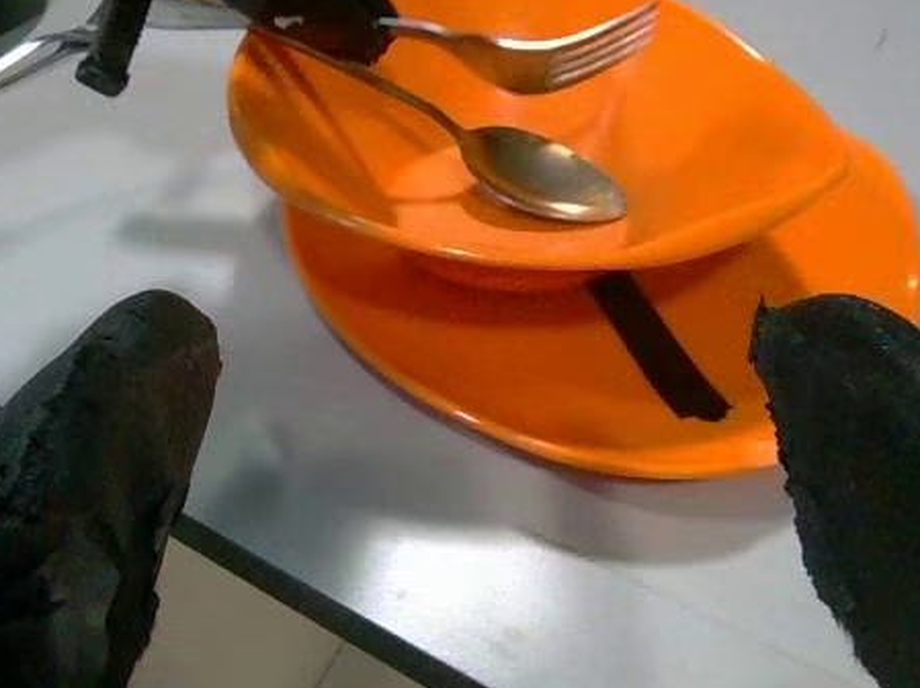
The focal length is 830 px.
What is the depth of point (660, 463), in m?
0.199
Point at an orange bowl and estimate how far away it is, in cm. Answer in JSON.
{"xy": [720, 140], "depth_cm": 27.5}
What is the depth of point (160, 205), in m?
0.305
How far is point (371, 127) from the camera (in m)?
0.295
